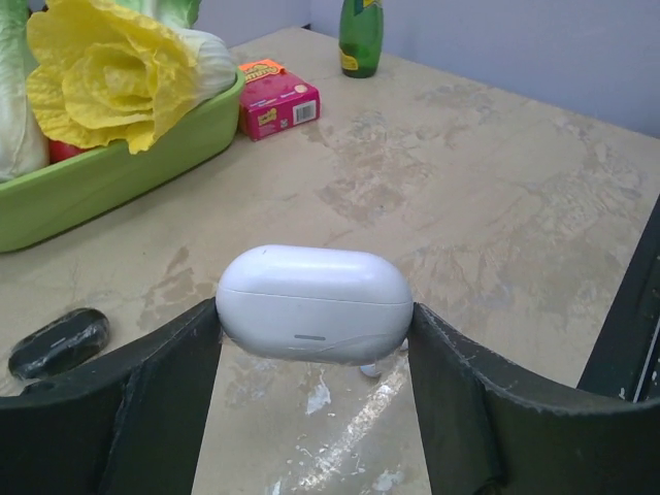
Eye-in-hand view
[INFO] depth at the case near (316, 303): 12.7cm
[INFO] pixel (373, 44) depth estimate: 61.3cm
[INFO] depth of pixel (281, 76): 55.5cm
